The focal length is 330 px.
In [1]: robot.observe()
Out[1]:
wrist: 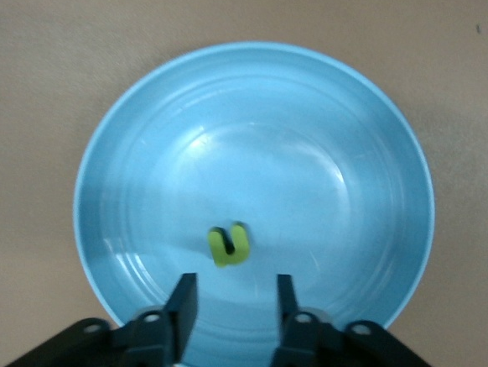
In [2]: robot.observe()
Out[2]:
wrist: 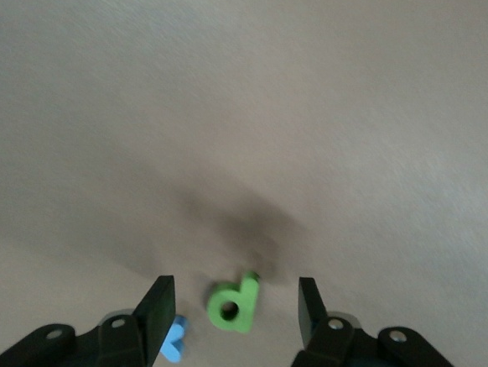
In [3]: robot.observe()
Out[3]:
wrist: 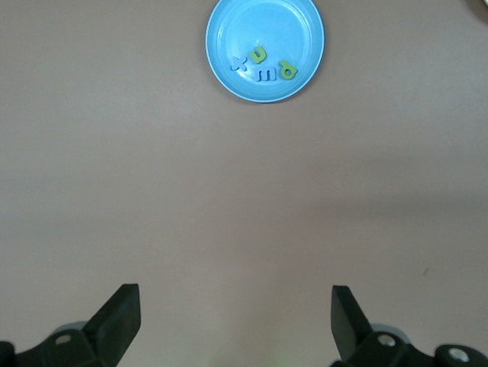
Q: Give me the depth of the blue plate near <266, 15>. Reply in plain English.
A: It's about 55 centimeters away.
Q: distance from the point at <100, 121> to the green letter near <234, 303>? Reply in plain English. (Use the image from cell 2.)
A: Best guess: 12 centimeters.
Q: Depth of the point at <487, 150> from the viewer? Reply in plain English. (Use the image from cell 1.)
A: Approximately 19 centimeters.
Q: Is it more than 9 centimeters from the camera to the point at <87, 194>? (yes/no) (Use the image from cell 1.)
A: Yes.
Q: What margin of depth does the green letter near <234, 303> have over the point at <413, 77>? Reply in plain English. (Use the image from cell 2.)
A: Estimated 3 centimeters.
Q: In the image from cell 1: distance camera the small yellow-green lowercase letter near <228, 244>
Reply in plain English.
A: The camera is 20 centimeters from the small yellow-green lowercase letter near <228, 244>.
